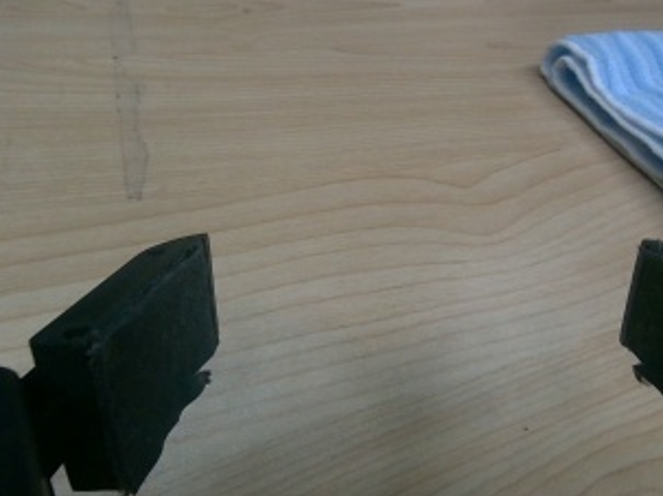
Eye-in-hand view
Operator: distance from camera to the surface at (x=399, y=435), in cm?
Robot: 12.1 centimeters
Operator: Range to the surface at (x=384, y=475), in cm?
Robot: 11.5 centimeters
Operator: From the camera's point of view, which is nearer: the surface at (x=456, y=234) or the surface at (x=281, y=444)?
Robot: the surface at (x=281, y=444)
